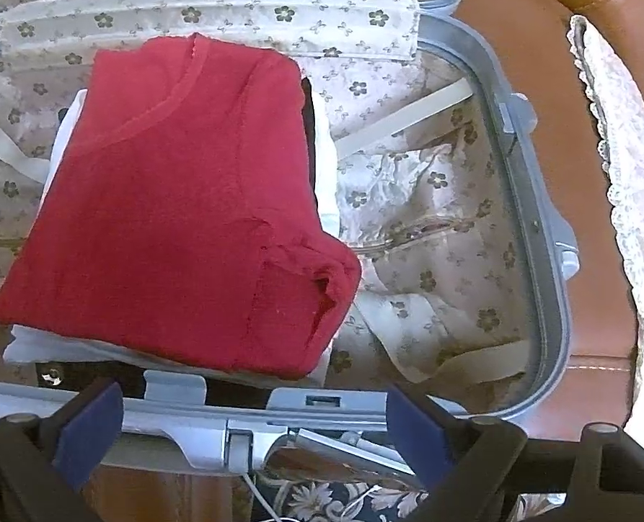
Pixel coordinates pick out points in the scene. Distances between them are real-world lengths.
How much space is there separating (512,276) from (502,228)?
0.114ft

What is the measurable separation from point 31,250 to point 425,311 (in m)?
0.249

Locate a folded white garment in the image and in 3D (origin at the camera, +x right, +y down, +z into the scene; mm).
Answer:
(327,173), at (4, -58, 355)

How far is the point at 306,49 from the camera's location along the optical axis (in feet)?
1.294

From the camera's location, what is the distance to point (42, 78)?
39.9 cm

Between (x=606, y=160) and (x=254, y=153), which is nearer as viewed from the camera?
(x=254, y=153)

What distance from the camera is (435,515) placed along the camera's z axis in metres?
0.066

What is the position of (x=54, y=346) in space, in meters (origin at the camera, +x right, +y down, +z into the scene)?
(-0.154, 0.049, 0.280)

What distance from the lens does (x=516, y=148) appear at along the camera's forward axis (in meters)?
0.333

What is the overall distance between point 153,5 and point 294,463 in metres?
0.325

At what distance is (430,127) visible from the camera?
413 mm

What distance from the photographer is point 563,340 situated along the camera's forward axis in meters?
0.261

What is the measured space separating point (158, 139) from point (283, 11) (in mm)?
144

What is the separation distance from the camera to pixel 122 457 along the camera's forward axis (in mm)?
249

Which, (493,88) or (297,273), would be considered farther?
(493,88)

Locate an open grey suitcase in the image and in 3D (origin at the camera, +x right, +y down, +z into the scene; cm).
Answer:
(549, 230), at (13.2, -1.9, 29.2)

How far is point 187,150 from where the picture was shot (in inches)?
12.06

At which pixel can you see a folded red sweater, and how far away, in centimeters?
[179, 209], 28.9 centimeters

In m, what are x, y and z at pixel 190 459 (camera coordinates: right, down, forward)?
(-0.058, 0.089, 0.224)

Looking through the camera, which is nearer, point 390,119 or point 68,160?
point 68,160
